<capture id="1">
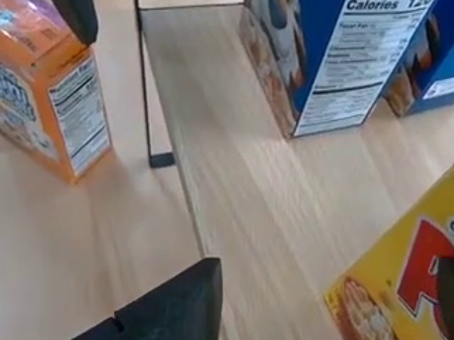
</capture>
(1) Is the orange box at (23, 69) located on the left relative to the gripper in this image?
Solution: Yes
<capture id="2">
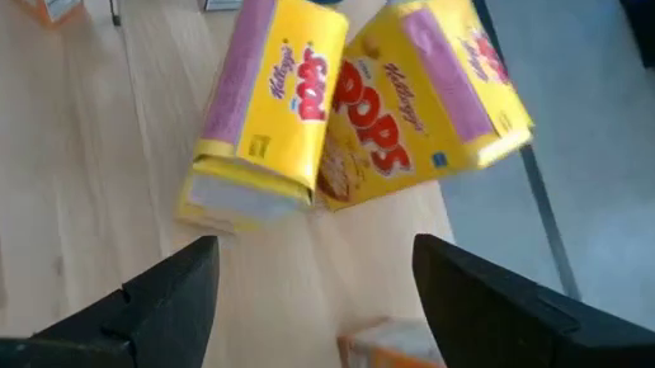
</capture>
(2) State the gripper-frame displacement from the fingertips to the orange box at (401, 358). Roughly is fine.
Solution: 0.04 m to the right, 0.08 m down and 0.05 m forward.
